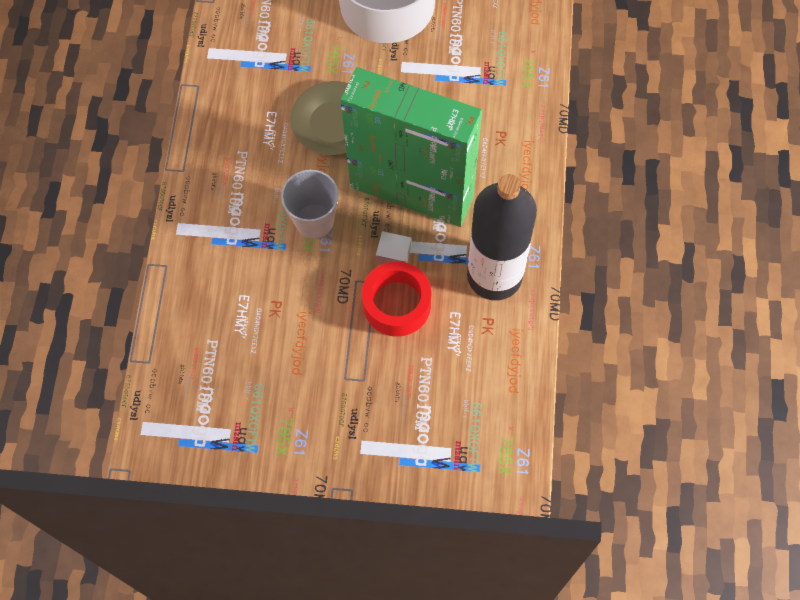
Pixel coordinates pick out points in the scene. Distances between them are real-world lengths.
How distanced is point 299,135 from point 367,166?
175 mm

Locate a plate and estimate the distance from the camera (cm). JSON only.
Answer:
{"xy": [320, 118], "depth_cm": 197.2}

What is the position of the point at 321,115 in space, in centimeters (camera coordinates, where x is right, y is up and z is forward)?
(-13.1, 30.7, 197.4)

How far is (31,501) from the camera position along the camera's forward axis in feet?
4.392

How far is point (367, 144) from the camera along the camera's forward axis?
1.765m

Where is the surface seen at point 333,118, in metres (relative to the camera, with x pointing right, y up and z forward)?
(-0.111, 0.302, 1.972)

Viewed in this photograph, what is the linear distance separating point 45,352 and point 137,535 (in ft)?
4.226

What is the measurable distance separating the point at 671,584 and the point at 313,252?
1.132 meters

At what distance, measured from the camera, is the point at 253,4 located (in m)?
2.062

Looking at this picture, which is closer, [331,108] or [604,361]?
[331,108]

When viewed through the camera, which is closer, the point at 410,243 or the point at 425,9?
the point at 410,243

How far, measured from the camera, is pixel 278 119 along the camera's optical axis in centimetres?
197.7

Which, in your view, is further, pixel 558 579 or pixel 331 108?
pixel 331 108

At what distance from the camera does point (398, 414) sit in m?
1.787

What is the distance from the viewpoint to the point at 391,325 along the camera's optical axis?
70.41 inches

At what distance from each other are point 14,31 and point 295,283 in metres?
1.534

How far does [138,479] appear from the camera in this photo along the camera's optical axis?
1755 millimetres

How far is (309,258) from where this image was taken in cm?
188.3
